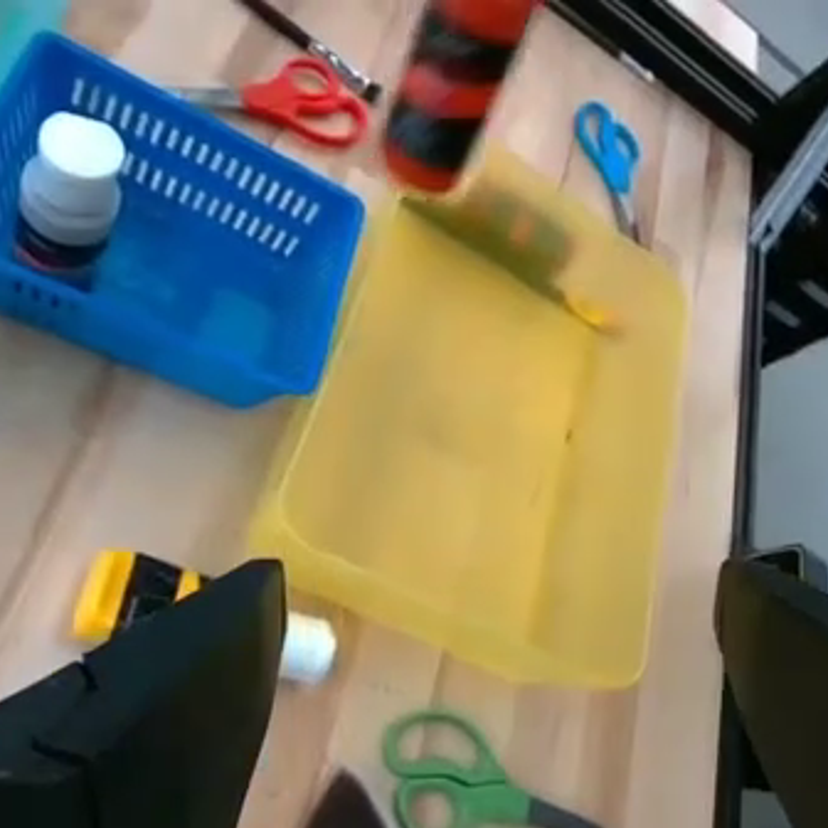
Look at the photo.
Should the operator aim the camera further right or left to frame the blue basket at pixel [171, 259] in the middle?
left
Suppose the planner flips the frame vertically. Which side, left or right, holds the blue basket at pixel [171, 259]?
left
